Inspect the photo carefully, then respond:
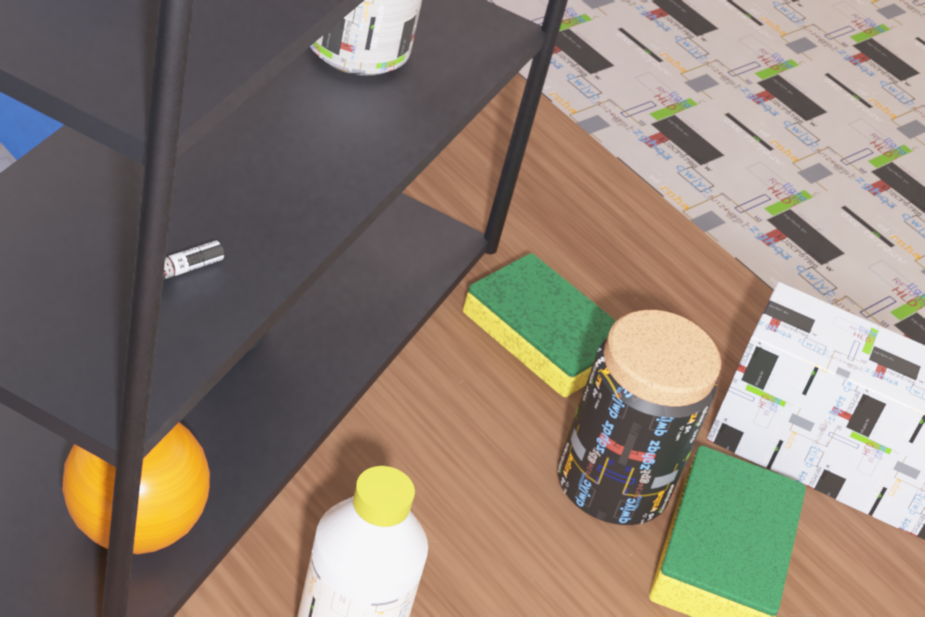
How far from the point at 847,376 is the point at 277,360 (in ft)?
1.192

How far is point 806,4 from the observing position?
126.76 inches

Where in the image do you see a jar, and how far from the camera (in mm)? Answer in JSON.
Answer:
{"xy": [639, 417], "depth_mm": 1014}

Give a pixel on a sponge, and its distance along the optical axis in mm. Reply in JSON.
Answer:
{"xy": [728, 540], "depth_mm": 1051}

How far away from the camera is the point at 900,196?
283.2 centimetres

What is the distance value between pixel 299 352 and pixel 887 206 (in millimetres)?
1870

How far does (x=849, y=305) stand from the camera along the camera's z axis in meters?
2.599

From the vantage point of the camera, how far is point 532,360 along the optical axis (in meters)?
1.164

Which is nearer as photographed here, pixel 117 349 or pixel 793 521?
pixel 117 349

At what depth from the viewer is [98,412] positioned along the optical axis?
0.810 meters

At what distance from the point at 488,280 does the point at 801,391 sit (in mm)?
231

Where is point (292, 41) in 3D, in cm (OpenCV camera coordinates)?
(-7.3, -11.5, 74.2)

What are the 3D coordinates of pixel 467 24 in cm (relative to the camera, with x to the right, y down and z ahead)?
(0.3, -18.3, 111.0)

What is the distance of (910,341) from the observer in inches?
43.97

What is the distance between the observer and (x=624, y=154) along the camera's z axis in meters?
2.763

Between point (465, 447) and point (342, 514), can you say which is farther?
point (465, 447)

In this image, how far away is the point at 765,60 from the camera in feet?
10.010

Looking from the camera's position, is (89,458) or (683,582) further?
(683,582)

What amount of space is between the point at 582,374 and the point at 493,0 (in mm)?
1953
